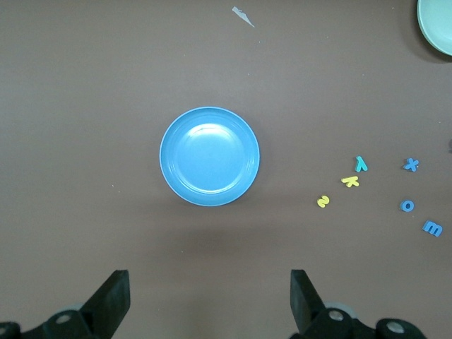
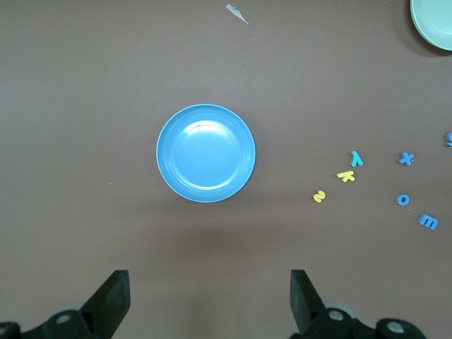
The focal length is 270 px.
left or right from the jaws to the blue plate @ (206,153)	Left
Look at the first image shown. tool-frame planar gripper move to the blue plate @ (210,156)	Left 27 mm, up 61 mm
